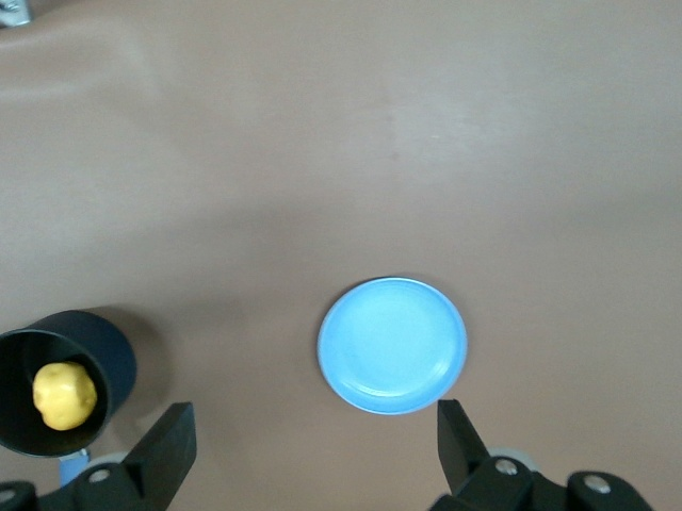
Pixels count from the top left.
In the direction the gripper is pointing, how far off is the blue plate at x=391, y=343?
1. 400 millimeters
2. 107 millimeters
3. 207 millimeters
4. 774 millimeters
1

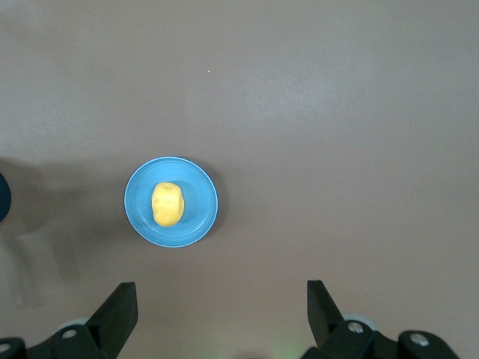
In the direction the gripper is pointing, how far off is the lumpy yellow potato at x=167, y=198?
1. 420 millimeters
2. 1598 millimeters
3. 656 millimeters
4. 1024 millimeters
1

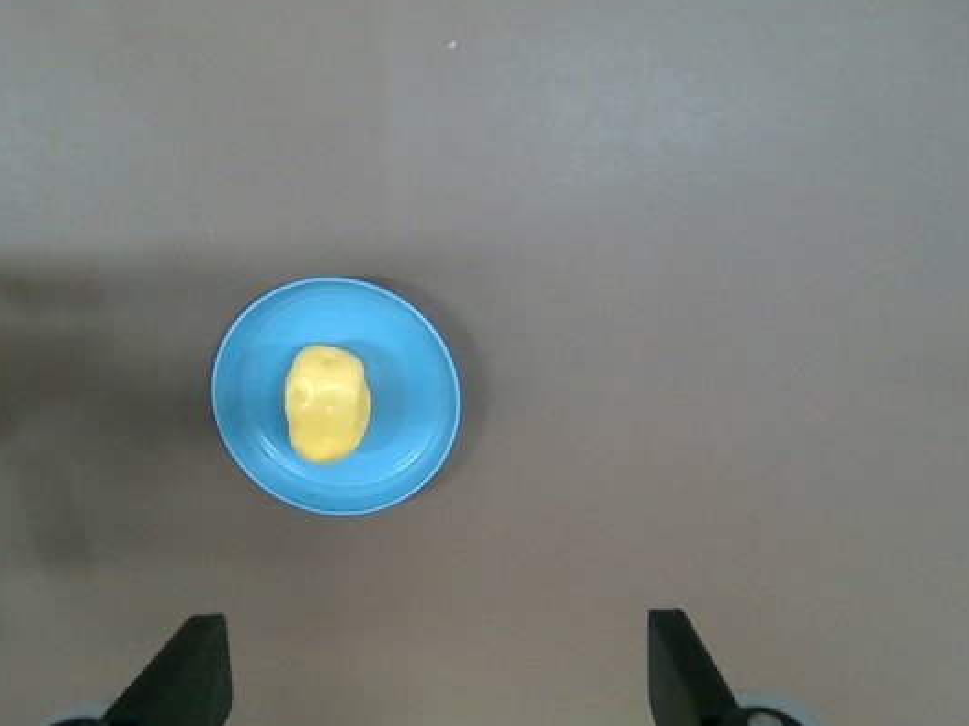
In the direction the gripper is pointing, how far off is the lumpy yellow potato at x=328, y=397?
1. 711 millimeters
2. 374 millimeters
2

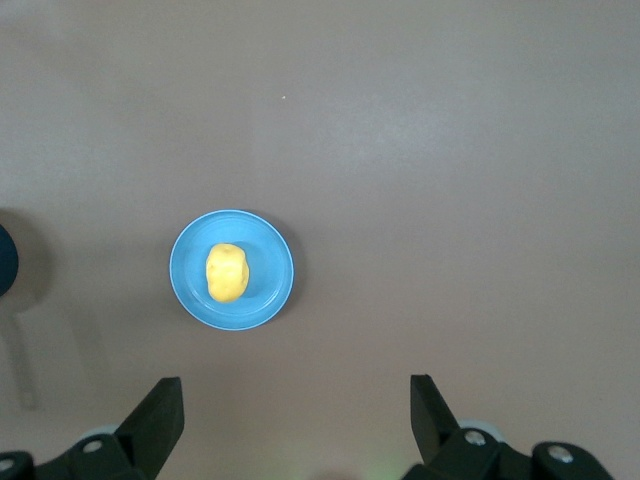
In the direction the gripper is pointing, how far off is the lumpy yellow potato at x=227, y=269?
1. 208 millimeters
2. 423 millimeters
2

